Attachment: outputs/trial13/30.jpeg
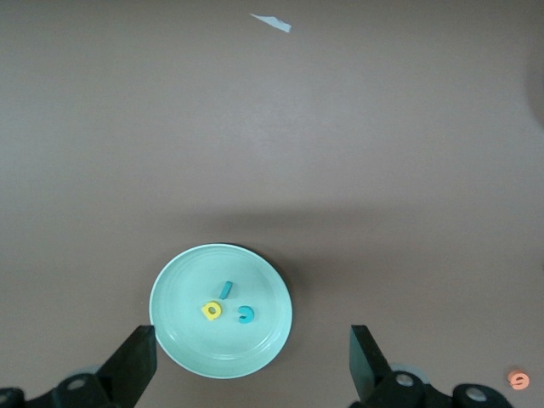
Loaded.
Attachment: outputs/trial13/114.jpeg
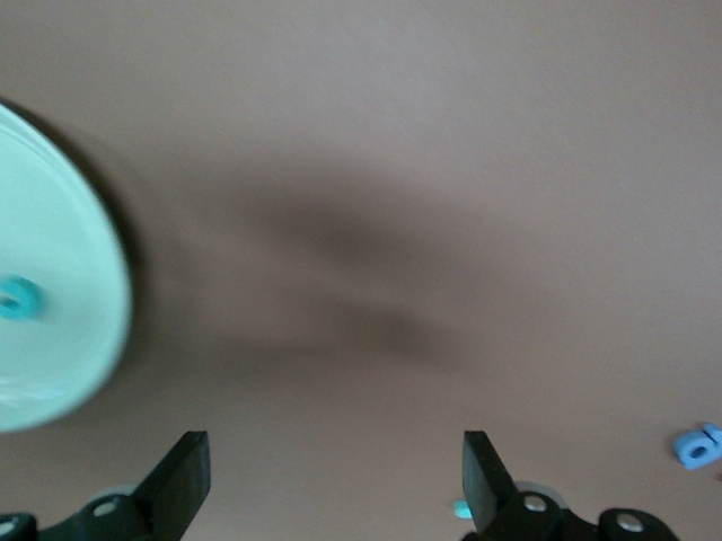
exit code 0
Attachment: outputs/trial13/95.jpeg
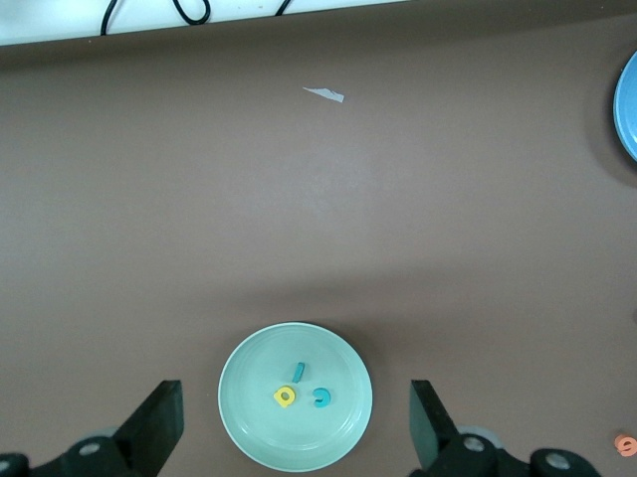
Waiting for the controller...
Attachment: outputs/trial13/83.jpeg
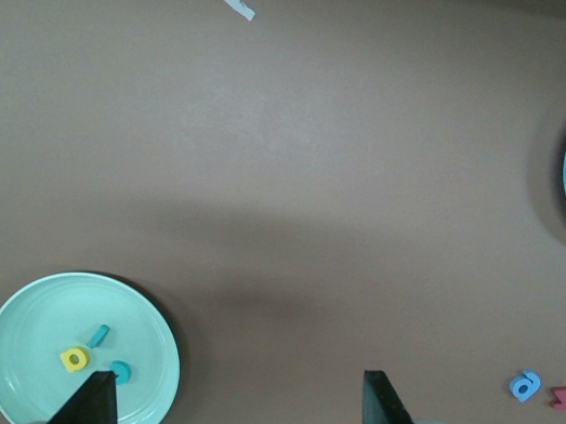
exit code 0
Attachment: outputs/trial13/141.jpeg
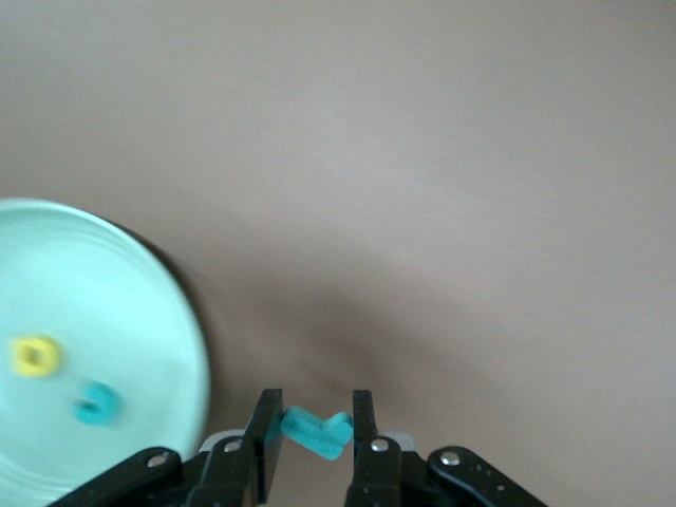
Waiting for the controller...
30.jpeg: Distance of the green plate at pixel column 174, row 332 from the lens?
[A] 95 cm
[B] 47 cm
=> B
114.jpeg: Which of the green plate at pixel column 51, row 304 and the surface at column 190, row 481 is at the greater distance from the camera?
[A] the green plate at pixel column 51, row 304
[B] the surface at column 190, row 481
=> A
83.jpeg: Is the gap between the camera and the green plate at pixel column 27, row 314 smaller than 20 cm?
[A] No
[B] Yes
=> A
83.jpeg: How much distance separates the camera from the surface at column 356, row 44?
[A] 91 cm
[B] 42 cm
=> B
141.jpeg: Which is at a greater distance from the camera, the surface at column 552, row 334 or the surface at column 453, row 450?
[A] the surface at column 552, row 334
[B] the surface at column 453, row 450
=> A
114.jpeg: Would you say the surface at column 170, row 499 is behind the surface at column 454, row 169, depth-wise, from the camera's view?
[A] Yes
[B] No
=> B
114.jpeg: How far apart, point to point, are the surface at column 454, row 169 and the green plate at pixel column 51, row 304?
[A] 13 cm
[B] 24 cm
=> B
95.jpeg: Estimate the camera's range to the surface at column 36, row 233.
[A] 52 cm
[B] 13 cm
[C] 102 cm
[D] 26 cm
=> A
